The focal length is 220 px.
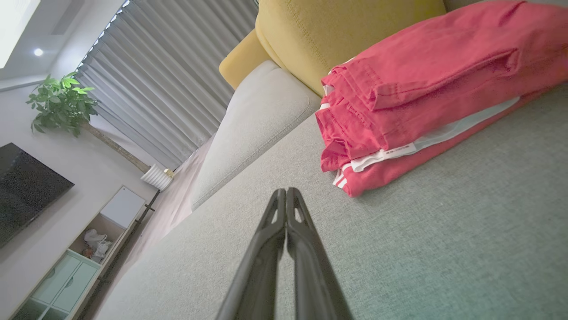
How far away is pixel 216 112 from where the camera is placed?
3.792m

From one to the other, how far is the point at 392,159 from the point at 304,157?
0.138 metres

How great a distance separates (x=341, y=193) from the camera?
8.54 inches

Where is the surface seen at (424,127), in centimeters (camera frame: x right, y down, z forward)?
(10.5, -3.8, 16.3)

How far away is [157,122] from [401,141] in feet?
14.288

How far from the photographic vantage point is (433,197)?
0.159 metres

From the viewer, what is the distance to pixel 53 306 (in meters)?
1.515

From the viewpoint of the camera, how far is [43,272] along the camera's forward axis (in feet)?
5.906

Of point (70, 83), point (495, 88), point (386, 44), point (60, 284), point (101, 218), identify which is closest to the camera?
point (495, 88)

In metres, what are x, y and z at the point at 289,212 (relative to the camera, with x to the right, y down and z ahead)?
(0.002, 0.014, 0.087)

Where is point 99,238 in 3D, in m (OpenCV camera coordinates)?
(-1.990, 0.649, 2.286)

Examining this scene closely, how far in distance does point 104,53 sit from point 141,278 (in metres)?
4.158

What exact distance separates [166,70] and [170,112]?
25.83 inches

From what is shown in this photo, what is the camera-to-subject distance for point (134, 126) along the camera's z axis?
3736 mm

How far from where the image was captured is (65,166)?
252.9 cm

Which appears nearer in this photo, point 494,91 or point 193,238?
point 494,91

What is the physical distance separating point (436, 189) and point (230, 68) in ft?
9.690

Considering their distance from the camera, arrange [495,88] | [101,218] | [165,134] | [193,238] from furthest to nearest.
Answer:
[165,134]
[101,218]
[193,238]
[495,88]

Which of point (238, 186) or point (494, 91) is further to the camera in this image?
point (238, 186)

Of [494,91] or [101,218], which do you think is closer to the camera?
[494,91]

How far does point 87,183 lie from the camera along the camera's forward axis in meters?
2.649

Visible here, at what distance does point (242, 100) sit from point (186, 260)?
1049 millimetres

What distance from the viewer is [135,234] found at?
271.2cm
